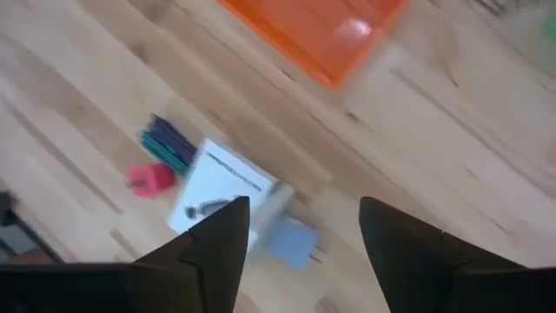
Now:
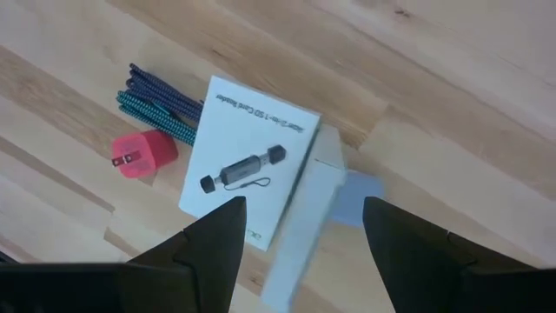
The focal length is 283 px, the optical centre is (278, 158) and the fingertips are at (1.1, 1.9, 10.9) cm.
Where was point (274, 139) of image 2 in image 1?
[241, 192]
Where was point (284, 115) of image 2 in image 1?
[250, 177]
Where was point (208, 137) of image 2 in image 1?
[197, 179]
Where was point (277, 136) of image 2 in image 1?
[243, 191]
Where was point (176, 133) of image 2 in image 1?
[176, 168]
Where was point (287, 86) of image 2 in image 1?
[263, 152]
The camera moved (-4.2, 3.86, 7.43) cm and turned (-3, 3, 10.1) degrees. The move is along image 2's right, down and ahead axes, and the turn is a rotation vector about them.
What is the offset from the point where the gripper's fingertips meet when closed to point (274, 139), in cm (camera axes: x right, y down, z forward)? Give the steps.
Same point in image 1: (241, 192)
Lens distortion: small
Corrected for the turn = (241, 192) rotated by (3, -3, -10.1) degrees = (231, 185)
Disparity in y = 185 − 139 = 46 px
Pixels from centre = 185 − 158 = 27 px
Depth = (focal length × move down − pixels from centre × move ahead) ÷ disparity = (283 × 3.86 − 27 × 7.43) ÷ 46 = (1092.38 − 200.61) ÷ 46 = 891.77 ÷ 46 = 19.4 cm
Right of the camera = (x − centre x) × depth ÷ focal length = (274 − 278) × 19.4 ÷ 283 = -0.3 cm
Down from the camera = (y − centre y) × depth ÷ focal length = (139 − 158) × 19.4 ÷ 283 = -1.3 cm
From the fingertips = (right, down, depth) − fingertips = (-0.3, -1.3, 19.4) − (1.1, 1.9, 10.9) = (-1.4, -3.2, 8.5) cm
Would closing now pinch that exact spot? no
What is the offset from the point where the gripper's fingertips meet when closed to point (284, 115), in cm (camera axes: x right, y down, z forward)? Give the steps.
Same point in image 1: (250, 177)
Lens distortion: small
Corrected for the turn = (250, 177) rotated by (3, -3, -10.1) degrees = (238, 168)
Disparity in y = 168 − 115 = 53 px
Pixels from centre = 168 − 158 = 10 px
Depth = (focal length × move down − pixels from centre × move ahead) ÷ disparity = (283 × 3.86 − 10 × 7.43) ÷ 53 = (1092.38 − 74.3) ÷ 53 = 1018.08 ÷ 53 = 19.2 cm
Right of the camera = (x − centre x) × depth ÷ focal length = (284 − 278) × 19.2 ÷ 283 = 0.4 cm
Down from the camera = (y − centre y) × depth ÷ focal length = (115 − 158) × 19.2 ÷ 283 = -2.9 cm
From the fingertips = (right, down, depth) − fingertips = (0.4, -2.9, 19.2) − (1.1, 1.9, 10.9) = (-0.7, -4.8, 8.3) cm
Would closing now pinch that exact spot? no
